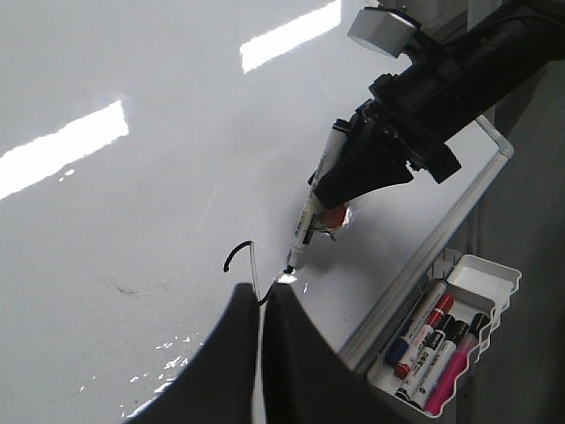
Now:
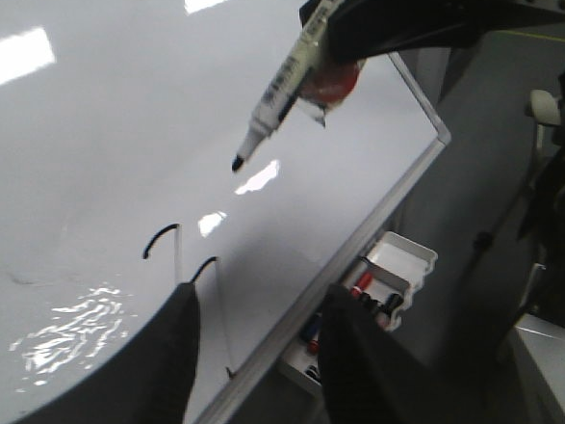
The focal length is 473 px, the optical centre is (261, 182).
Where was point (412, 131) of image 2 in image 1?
[471, 148]
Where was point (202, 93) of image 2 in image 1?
[263, 130]
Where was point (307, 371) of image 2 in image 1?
[397, 393]
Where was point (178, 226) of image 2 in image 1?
[252, 243]
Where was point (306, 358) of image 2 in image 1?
[395, 382]
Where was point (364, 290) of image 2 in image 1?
[446, 312]
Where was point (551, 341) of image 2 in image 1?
out of view
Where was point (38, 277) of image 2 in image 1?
[140, 287]
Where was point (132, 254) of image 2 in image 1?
[214, 268]
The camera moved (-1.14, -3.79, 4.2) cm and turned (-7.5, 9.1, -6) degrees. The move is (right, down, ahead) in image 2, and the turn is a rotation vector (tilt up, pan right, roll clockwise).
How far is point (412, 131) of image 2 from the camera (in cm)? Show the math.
In image 1: (471, 148)
Lens distortion: small
Corrected for the turn = (471, 148) rotated by (7.5, -9.1, 6) degrees = (394, 106)
Disparity in y = 106 - 131 = -25 px
Pixels from centre = 106 - 182 = -76 px
Depth = (focal length × move down - pixels from centre × move ahead) / disparity = (473 × (-3.79) - (-76) × 4.2) / (-25) = (-1792.67 - (-319.2)) / (-25) = -1473.47 / (-25) = 58.9 cm
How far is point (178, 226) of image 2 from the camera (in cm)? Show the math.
In image 1: (252, 243)
Lens distortion: small
Corrected for the turn = (252, 243) rotated by (7.5, -9.1, 6) degrees = (173, 176)
Disparity in y = 176 - 226 = -50 px
Pixels from centre = 176 - 182 = -6 px
Depth = (focal length × move down - pixels from centre × move ahead) / disparity = (473 × (-3.79) - (-6) × 4.2) / (-50) = (-1792.67 - (-25.2)) / (-50) = -1767.47 / (-50) = 35.3 cm
